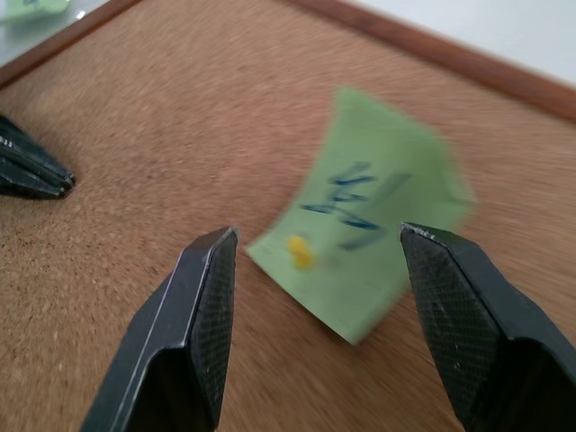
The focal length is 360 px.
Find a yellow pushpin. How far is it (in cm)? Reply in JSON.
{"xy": [298, 252], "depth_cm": 13.2}
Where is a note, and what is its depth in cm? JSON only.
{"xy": [379, 238], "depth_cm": 12.9}
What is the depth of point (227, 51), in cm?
20.2
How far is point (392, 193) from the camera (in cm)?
13.1
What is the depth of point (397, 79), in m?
0.170
